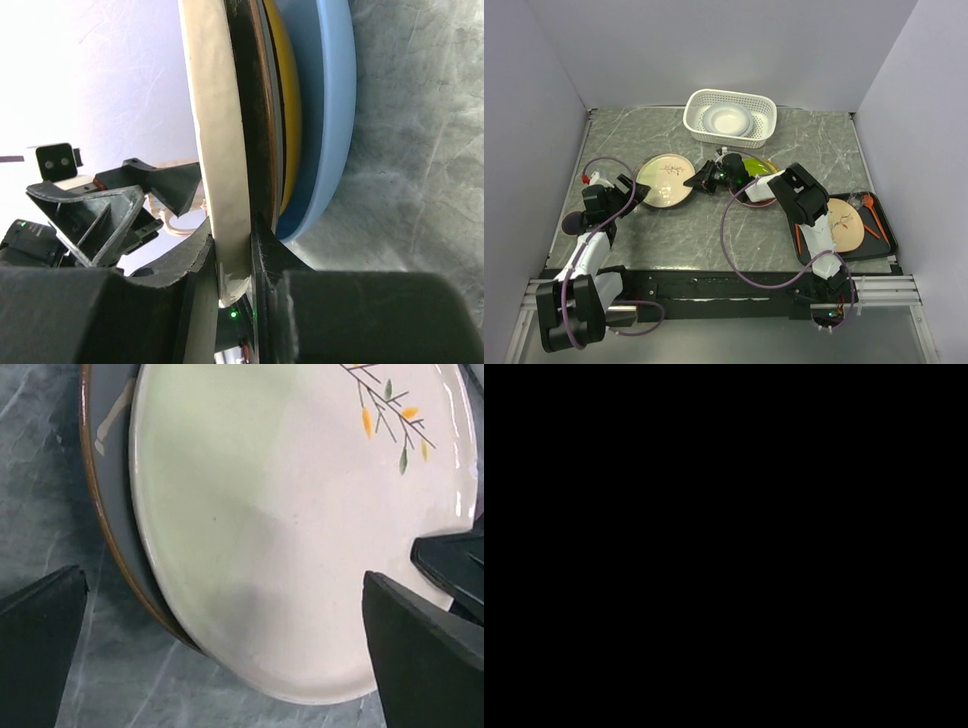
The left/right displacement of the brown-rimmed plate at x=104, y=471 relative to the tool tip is 3.7 cm left.
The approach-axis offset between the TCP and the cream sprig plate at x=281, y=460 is 7.5 cm.
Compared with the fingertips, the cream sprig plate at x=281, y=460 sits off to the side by 2.2 cm right.
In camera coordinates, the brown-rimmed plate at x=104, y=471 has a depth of 14.9 cm.
